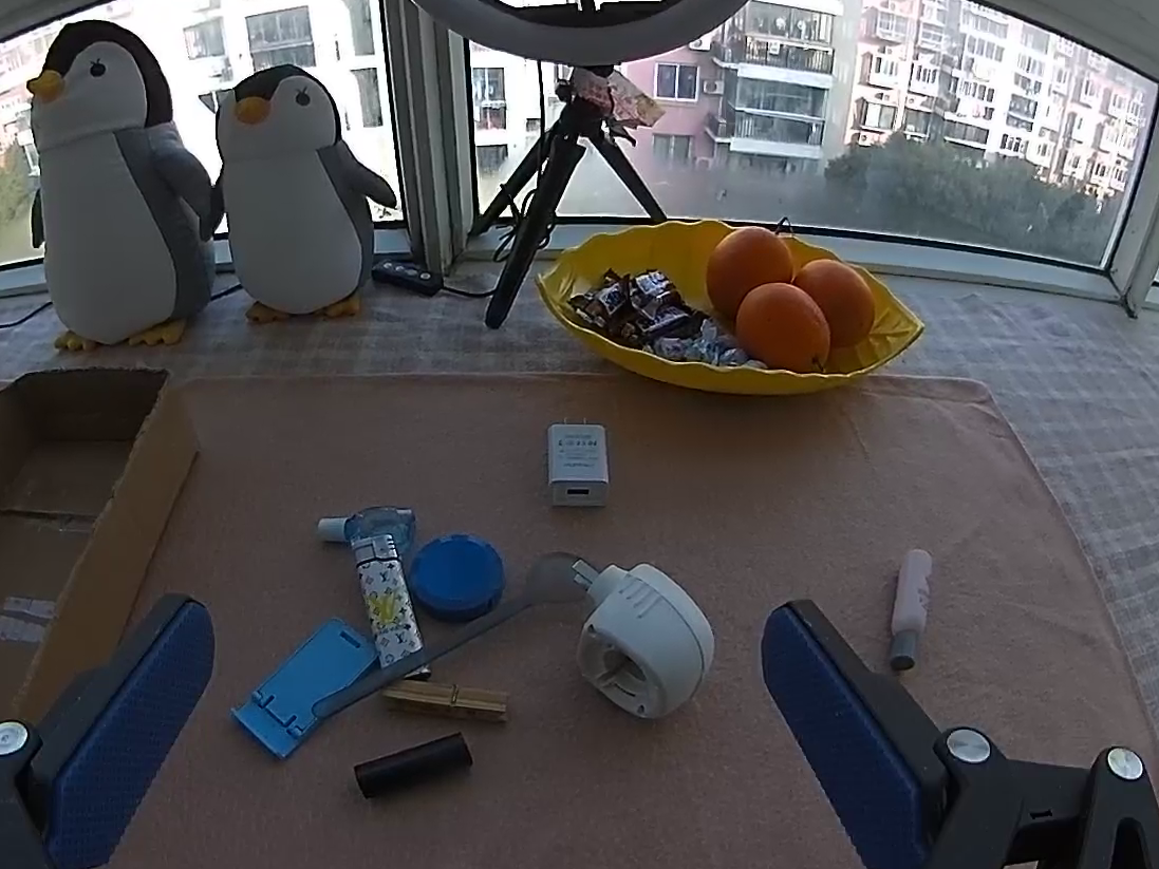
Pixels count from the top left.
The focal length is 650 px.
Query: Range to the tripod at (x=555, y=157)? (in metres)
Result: Looks like 0.466 metres.
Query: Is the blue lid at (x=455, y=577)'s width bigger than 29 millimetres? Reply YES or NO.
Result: YES
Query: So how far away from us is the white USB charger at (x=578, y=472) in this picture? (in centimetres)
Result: Its depth is about 37.1 centimetres.
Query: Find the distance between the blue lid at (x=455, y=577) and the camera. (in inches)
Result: Close to 13.0 inches.
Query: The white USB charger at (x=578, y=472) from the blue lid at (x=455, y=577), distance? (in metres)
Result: Approximately 0.094 metres.
